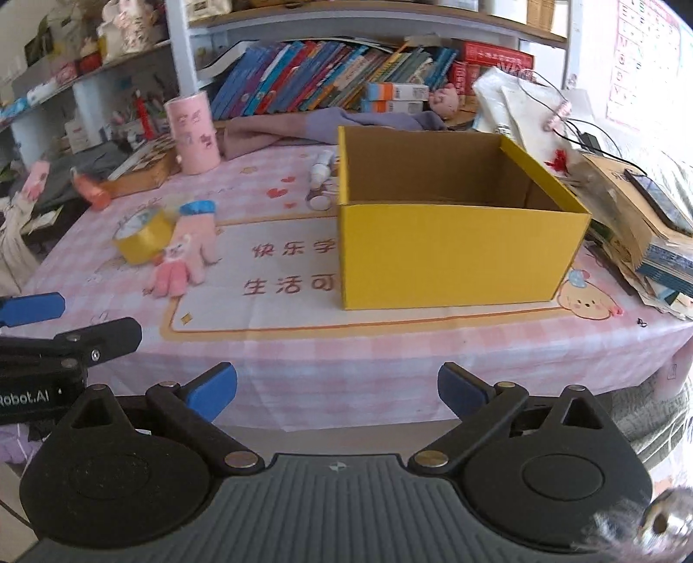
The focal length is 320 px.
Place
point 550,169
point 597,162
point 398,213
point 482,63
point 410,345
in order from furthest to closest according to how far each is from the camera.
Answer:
point 482,63, point 550,169, point 597,162, point 410,345, point 398,213

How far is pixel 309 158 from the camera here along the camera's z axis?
57.7cm

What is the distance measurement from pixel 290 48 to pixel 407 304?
671 mm

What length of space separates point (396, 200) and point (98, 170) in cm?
64.2

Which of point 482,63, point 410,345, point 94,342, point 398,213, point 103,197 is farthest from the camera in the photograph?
point 482,63

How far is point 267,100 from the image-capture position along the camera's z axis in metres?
0.69

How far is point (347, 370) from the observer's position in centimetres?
27.9

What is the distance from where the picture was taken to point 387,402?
0.32 metres

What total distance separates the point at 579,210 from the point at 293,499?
1.055 feet

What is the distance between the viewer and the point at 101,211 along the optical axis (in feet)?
1.67

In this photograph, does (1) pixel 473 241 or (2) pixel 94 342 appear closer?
(2) pixel 94 342

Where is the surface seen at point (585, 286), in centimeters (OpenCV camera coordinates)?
(31.0, -0.3, 31.5)

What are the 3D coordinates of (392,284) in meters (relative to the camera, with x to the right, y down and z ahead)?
(0.050, -0.004, 0.282)

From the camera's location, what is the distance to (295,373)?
0.922 ft

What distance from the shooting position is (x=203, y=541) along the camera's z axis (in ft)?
0.11

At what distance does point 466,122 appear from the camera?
0.59 m

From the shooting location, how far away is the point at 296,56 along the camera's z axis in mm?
614

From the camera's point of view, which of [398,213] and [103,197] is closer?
[398,213]

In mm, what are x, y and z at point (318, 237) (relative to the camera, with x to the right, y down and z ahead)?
(-20, -63, 392)

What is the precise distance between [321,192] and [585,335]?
0.41 meters

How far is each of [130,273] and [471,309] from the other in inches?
16.16

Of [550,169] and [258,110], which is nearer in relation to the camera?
[550,169]

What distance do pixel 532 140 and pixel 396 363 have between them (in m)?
0.49
